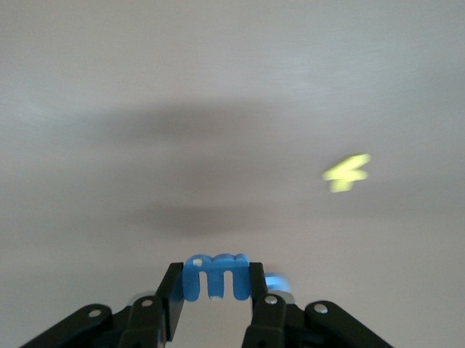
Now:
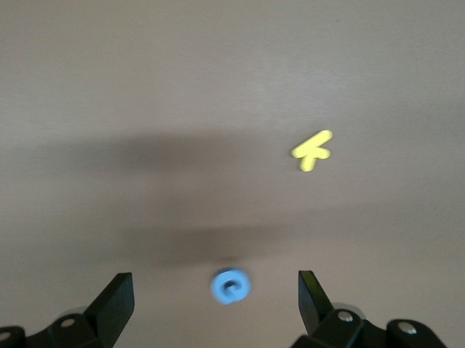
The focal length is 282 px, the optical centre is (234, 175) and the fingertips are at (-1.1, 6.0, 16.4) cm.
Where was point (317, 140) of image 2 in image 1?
[352, 163]
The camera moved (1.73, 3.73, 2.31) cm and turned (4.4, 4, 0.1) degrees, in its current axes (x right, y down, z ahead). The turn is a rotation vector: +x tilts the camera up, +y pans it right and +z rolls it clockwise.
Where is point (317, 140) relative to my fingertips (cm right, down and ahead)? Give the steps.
Same point in image 1: (352, 163)
Lens distortion: small
With the camera's turn undone = (352, 163) rotated by (-4.4, -4, -0.1) degrees = (329, 185)
Disparity in y = 185 - 140 = 45 px
Pixels from centre = 185 - 175 = 10 px
Depth = (focal length * move down - pixels from centre * move ahead) / disparity = (282 * 3.73 - 10 * 2.31) / 45 = (1051.86 - 23.1) / 45 = 1028.76 / 45 = 22.9 cm
Right of the camera = (x - centre x) * depth / focal length = (317 - 234) * 22.9 / 282 = 6.7 cm
Down from the camera = (y - centre y) * depth / focal length = (140 - 175) * 22.9 / 282 = -2.8 cm
From the fingertips = (right, down, depth) - fingertips = (6.7, -2.8, 22.9) - (-1.1, 6.0, 16.4) = (7.8, -8.8, 6.5) cm
Would the fingertips close on that exact spot? no
